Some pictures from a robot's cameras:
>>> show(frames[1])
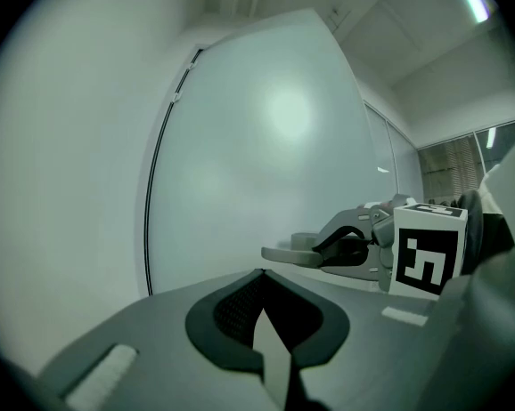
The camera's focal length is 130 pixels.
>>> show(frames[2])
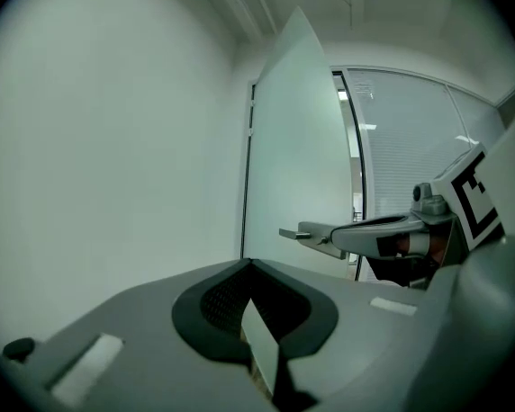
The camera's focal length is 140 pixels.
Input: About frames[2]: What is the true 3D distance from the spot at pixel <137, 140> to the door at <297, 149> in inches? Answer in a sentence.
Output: A straight line from the spot at pixel <137, 140> to the door at <297, 149> would be 38.3 inches long.
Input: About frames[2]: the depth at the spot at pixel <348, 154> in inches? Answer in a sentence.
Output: Relative to the camera, the spot at pixel <348, 154> sits at a depth of 31.1 inches.
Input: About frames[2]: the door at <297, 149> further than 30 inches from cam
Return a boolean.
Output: true
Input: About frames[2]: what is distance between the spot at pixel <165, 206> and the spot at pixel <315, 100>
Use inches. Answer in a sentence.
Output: The Euclidean distance from the spot at pixel <165, 206> to the spot at pixel <315, 100> measures 51.2 inches.
